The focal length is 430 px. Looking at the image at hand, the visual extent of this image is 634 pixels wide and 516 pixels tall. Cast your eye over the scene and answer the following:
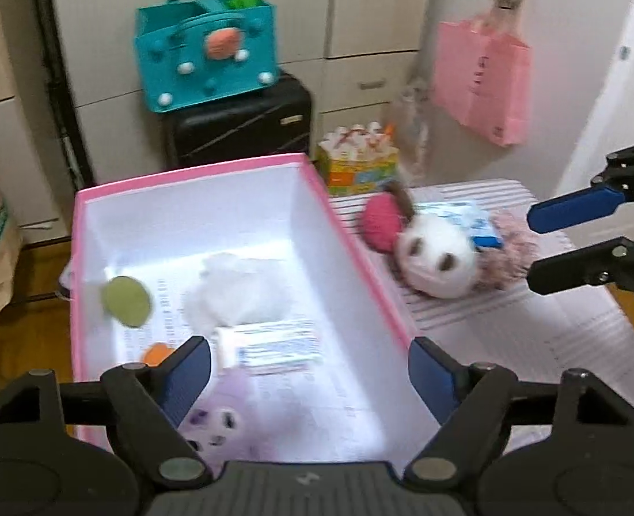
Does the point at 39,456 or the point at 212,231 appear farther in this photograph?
the point at 212,231

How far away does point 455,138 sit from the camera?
125.3cm

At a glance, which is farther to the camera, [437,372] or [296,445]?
[296,445]

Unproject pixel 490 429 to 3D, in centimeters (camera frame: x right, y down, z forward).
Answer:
(3.3, 3.3, 7.3)

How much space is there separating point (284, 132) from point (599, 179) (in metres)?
0.868

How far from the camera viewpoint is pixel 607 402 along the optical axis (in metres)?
0.073

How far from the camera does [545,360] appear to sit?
1.265ft

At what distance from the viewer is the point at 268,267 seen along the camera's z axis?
1.253 feet

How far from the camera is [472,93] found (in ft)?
3.351

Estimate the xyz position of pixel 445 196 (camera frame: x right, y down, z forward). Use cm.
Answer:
(16.8, -8.0, 54.2)

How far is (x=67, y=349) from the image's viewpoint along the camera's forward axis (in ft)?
3.351

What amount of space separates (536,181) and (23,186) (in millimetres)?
1449

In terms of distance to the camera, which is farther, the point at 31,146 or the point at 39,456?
the point at 31,146

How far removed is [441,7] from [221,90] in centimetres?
75.1

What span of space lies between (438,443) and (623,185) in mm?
204

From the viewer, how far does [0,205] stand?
0.910m

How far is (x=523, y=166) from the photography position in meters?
1.019

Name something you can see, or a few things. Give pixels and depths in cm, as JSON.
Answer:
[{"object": "white plush", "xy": [435, 257], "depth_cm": 38.1}, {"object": "packet", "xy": [272, 346], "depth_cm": 34.7}, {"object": "striped cloth", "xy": [582, 332], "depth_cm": 41.3}]
